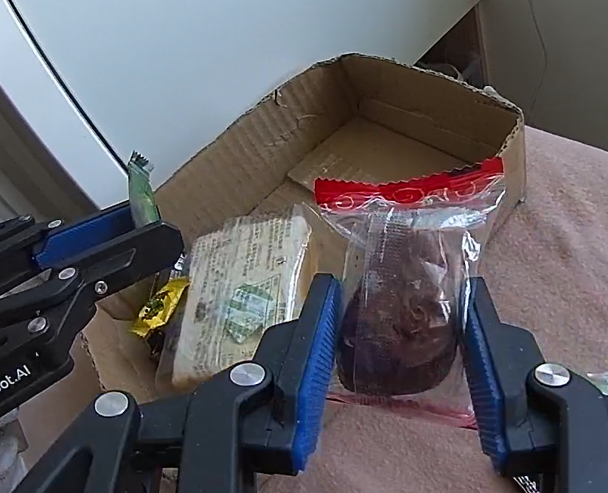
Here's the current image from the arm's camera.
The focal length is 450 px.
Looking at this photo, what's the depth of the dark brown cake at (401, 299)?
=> approximately 10.4 centimeters
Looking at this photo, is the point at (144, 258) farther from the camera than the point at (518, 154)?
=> no
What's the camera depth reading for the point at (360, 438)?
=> approximately 21.7 centimeters
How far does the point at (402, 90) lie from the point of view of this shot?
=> approximately 29.0 centimeters
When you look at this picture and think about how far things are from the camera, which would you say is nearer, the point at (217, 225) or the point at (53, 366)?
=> the point at (53, 366)
